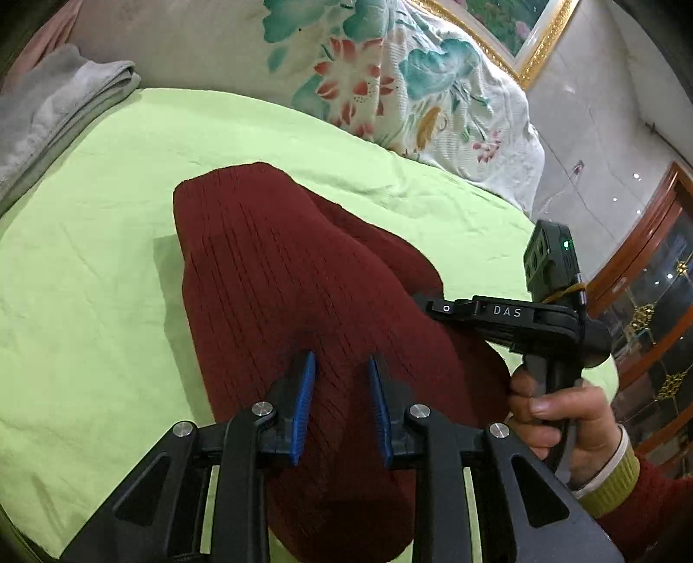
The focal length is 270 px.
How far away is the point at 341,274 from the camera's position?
0.147 m

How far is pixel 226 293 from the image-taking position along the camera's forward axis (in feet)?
0.431

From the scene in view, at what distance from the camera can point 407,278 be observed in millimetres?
243

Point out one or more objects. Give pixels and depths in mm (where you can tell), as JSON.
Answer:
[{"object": "wooden cabinet", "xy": [649, 304]}, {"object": "folded grey cloth", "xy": [56, 109]}, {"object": "light green bed sheet", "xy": [108, 243]}, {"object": "floral quilt", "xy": [389, 82], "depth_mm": 416}, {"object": "dark red ribbed knit garment", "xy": [276, 277], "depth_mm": 137}]

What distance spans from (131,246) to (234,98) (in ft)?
1.153

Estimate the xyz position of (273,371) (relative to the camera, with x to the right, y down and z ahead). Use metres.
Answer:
(-0.031, 0.037, 0.116)

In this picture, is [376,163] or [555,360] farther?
[376,163]

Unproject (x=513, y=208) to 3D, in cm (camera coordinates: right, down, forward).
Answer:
(59.3, -28.3, 75.5)

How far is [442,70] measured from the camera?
1.428ft

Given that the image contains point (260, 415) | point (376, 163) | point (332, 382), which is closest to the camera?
point (260, 415)

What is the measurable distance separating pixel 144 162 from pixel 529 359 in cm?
41.9

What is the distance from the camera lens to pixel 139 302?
0.142 m

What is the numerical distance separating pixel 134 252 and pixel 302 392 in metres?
0.174

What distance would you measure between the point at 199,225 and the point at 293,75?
41.4 cm

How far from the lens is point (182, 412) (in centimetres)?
11.8

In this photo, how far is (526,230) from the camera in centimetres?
71.7

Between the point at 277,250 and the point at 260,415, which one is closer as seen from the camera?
the point at 260,415

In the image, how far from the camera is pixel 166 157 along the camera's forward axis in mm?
231
